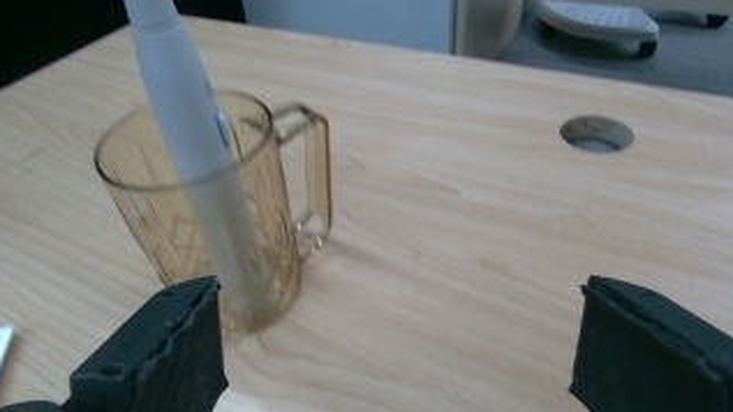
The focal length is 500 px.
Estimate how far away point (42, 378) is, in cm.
25.7
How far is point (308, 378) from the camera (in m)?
0.242
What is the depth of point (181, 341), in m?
0.079
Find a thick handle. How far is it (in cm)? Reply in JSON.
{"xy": [313, 218], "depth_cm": 30.2}
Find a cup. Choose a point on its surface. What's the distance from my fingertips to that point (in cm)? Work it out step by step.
Where the fingertips would meet: pixel (394, 311), depth ≈ 11.2 cm
Cup: pixel (163, 211), depth ≈ 19.5 cm
Ahead = object depth − fingertip depth = 19.5 − 11.2 = 8.3 cm
Right of the fingertips ≈ -8.3 cm
Down from the fingertips ≈ -3.3 cm
Total distance = √(ahead² + right² + down²) = √(8.3² + (-8.3)² + (-3.3)²) = 12.2 cm
